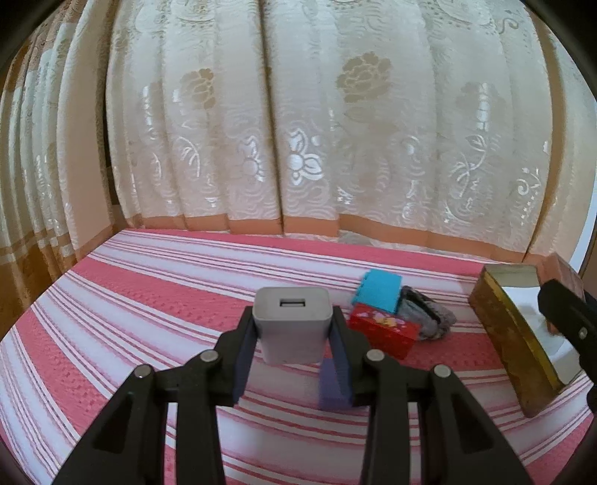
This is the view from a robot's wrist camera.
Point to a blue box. [379, 290]
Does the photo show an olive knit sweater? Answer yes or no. no
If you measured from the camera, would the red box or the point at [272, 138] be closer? red box
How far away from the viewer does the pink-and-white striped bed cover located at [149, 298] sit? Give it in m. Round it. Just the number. 0.24
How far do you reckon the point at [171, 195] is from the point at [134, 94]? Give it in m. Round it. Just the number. 0.22
